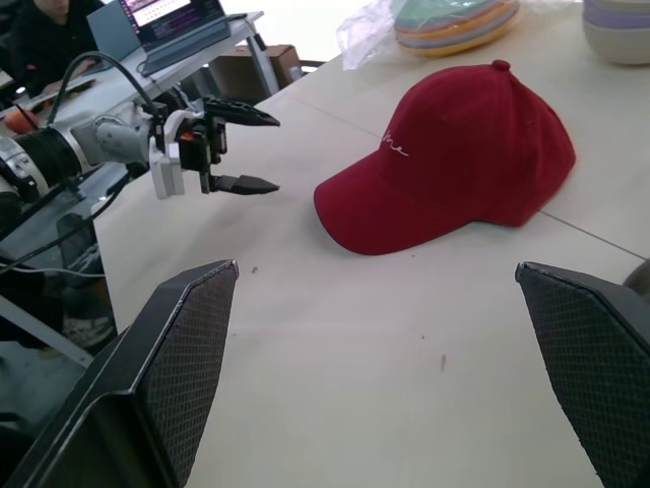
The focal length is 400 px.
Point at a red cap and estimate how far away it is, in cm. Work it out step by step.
Pixel: (452, 168)
Endpoints: (367, 254), (532, 93)
Size in pixels = √((532 − 367)² + (254 − 93)²) = 231 px
Actual size ≈ 19.6 cm
Depth = focal length × actual size ÷ size in pixels = 400 × 19.6 ÷ 231 = 33.9 cm
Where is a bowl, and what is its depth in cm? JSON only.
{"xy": [619, 24], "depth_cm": 41.7}
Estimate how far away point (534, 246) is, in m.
0.326
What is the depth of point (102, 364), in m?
0.061
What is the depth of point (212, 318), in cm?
8.4
